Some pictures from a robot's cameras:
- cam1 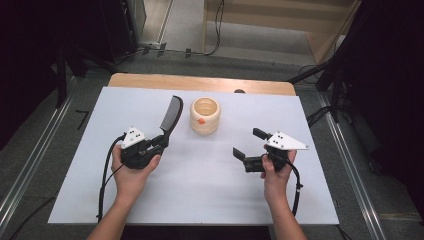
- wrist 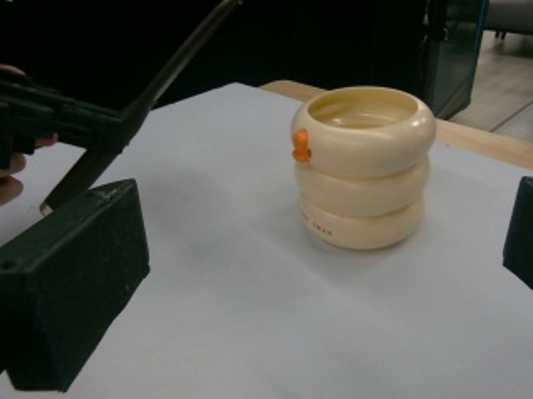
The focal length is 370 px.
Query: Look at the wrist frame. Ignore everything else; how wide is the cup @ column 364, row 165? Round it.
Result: about 9 cm
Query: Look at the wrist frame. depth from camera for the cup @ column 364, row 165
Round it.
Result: about 23 cm
